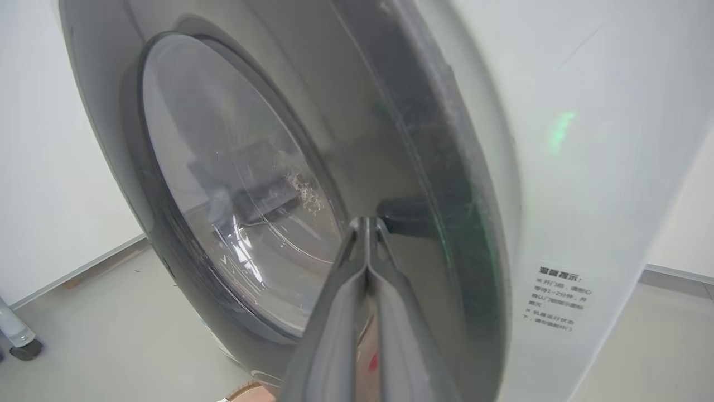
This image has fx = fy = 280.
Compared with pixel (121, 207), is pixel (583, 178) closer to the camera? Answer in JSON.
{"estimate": true}
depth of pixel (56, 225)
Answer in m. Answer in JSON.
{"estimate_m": 0.658}
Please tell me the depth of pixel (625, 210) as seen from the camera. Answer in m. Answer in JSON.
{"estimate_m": 0.096}
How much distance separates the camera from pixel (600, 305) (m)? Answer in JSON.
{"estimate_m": 0.115}
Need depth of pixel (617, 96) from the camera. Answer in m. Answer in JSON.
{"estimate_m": 0.085}
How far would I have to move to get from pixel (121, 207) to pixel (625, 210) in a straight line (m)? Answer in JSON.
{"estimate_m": 1.049}
